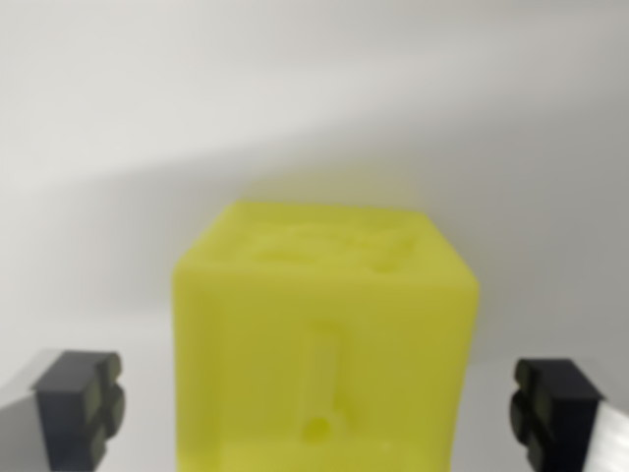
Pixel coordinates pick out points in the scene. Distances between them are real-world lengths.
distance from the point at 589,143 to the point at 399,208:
5 centimetres
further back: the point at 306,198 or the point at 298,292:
the point at 306,198
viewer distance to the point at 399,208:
14 centimetres
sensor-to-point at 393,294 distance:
9 centimetres
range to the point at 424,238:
11 centimetres
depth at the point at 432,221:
14 centimetres
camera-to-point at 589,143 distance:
13 centimetres
